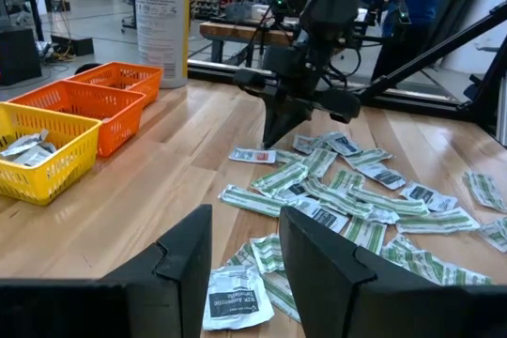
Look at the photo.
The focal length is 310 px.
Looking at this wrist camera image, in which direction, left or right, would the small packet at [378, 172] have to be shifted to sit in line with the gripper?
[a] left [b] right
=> a
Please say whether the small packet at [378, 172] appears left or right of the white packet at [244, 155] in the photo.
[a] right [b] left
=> a
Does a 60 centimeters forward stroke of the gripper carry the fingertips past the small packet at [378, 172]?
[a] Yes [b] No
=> a
